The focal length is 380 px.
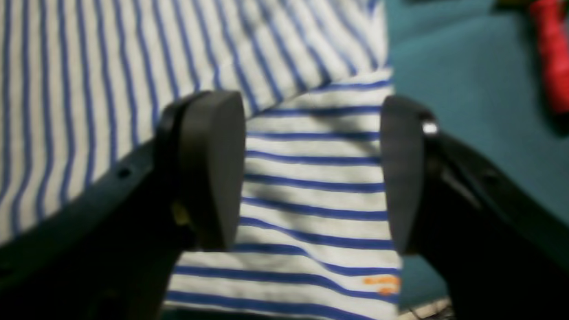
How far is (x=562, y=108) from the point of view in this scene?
0.221 m

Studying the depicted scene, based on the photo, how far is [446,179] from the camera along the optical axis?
0.079 meters

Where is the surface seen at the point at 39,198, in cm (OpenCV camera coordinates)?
(-17.5, 2.7, 28.4)

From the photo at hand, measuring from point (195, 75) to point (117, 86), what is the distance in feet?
0.223

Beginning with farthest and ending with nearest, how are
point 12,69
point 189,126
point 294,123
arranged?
point 12,69
point 294,123
point 189,126

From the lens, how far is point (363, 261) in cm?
23.2

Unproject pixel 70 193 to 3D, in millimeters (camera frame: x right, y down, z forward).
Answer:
(-150, 23, 277)

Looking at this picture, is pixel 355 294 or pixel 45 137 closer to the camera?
pixel 355 294

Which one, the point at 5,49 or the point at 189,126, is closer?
the point at 189,126

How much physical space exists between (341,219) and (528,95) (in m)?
0.150

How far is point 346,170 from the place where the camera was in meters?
0.252

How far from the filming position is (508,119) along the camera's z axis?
0.782 ft

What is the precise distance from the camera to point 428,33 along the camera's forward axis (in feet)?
0.877

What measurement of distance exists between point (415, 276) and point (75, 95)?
294 mm

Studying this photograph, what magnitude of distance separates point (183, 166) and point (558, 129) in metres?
0.247

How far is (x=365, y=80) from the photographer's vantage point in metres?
0.256

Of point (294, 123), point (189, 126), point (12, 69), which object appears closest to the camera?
point (189, 126)

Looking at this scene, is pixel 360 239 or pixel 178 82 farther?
pixel 178 82

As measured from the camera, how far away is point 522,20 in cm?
25.3

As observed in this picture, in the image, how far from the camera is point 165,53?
0.310m

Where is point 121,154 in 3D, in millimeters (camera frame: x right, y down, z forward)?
(-118, -5, 285)

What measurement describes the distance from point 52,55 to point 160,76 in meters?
0.110

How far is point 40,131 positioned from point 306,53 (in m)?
0.224
